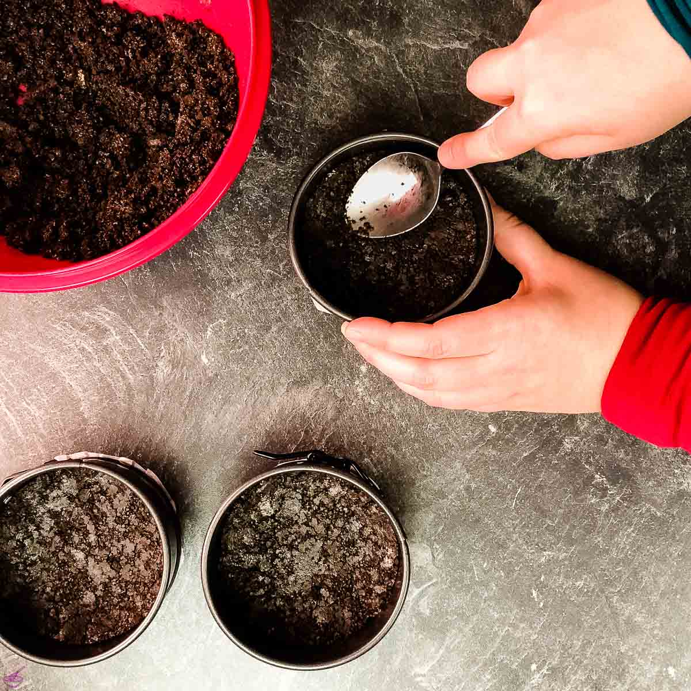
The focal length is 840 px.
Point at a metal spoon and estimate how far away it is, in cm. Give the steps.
Location: (397, 193)
Opposite edges: (352, 225), (504, 109)
Size in the image = sqrt((504 - 352)**2 + (225 - 109)**2) = 191 px
Real size ~ 10.2 cm
Depth = focal length * real size / size in the image = 840 * 10.2 / 191 = 44.9 cm
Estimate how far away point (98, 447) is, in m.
0.491
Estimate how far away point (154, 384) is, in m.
0.487
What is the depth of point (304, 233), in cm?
46.2
